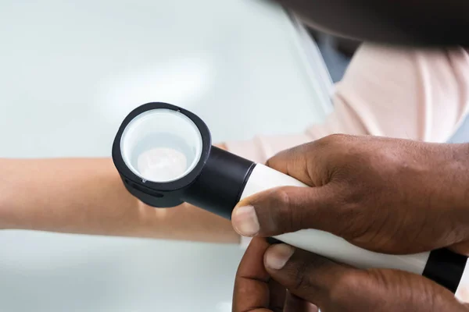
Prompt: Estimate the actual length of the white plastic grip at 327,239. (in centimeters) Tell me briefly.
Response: 9.8cm or so.

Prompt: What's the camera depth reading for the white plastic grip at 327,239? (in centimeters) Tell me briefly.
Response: Roughly 34.0cm from the viewpoint.

